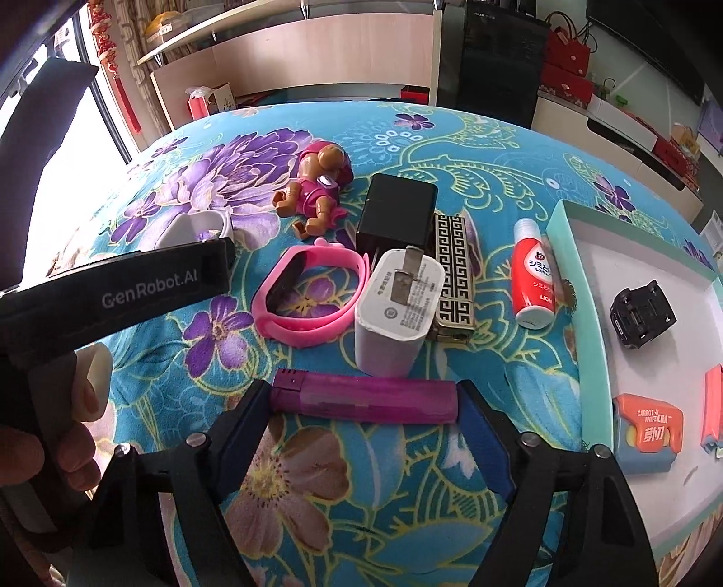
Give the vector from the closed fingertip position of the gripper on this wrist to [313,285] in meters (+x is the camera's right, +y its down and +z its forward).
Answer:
(-0.027, -0.051, 0.023)

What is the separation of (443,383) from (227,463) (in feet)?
0.292

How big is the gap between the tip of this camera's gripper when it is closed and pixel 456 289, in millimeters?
66

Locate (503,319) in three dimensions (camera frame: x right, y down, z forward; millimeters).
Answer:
(78, 5, 136)

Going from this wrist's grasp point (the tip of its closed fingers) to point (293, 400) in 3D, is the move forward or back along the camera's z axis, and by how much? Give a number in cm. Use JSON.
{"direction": "back", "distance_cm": 1.9}

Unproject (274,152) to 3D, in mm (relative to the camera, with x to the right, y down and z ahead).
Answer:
(-87, -159, 236)

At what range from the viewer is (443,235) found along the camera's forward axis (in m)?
0.152

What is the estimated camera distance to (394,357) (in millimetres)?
103

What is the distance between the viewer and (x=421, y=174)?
0.200 meters

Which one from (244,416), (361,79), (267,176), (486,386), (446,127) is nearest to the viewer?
(244,416)

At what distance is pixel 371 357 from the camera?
10.9 centimetres

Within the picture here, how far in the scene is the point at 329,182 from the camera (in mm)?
158

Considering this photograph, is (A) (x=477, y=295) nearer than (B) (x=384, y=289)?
No

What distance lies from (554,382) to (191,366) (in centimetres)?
18.9

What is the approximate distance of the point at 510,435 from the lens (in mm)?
72

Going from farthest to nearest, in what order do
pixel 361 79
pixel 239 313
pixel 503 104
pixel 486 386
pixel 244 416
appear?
pixel 361 79
pixel 503 104
pixel 239 313
pixel 486 386
pixel 244 416

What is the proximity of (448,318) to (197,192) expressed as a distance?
0.245m

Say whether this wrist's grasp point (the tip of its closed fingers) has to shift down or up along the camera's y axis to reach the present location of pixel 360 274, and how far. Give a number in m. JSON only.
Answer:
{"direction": "up", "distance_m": 0.055}

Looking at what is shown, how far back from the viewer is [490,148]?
0.717 ft

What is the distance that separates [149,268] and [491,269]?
0.561 feet

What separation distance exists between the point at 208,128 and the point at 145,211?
0.660 feet

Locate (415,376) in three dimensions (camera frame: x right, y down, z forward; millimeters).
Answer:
(26, 30, 124)

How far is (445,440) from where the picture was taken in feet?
0.347

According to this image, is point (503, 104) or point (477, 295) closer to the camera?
point (477, 295)

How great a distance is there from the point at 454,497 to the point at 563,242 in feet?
0.509

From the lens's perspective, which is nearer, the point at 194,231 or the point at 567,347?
the point at 567,347

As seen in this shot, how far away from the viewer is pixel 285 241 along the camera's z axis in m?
0.170
